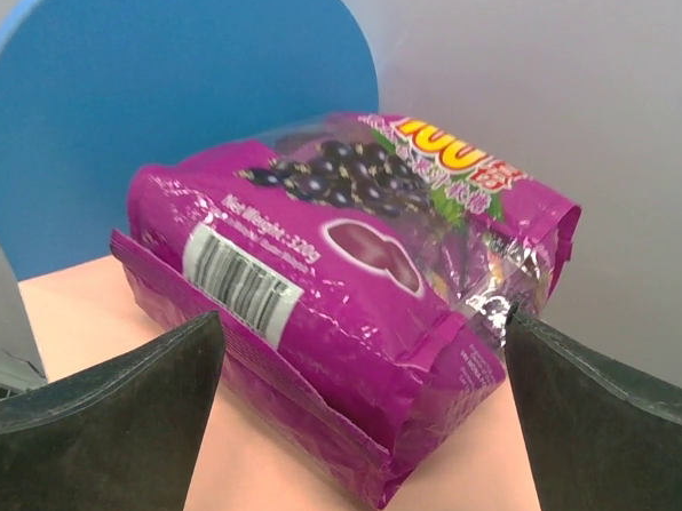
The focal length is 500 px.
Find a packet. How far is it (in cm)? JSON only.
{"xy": [341, 310], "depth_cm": 14.0}
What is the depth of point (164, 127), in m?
0.217
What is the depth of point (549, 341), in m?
0.116
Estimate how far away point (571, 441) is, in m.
0.100
